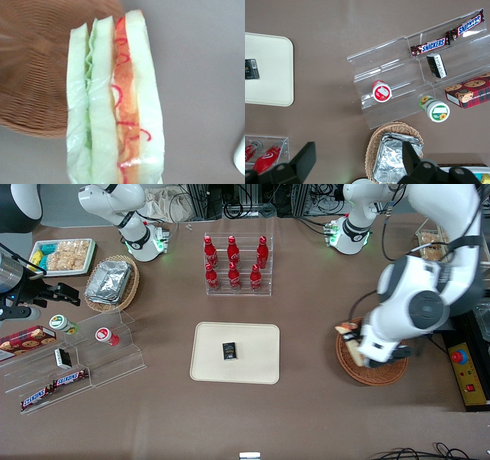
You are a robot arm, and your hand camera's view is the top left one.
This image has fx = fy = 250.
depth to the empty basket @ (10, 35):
437 mm.
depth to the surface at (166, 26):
396 mm.
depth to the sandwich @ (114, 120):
126 mm.
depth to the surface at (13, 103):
465 mm.
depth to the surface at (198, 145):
456 mm.
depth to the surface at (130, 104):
129 mm.
